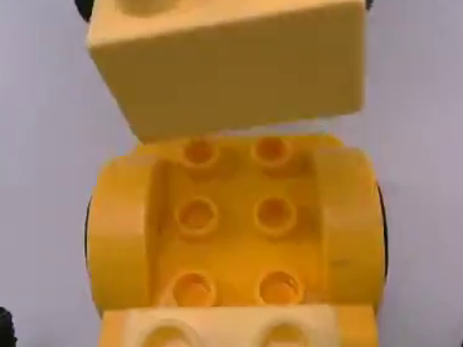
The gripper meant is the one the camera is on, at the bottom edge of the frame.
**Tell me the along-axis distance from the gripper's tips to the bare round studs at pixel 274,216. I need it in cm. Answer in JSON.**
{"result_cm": 1.4}

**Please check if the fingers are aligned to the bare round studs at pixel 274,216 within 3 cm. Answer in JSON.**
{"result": true}

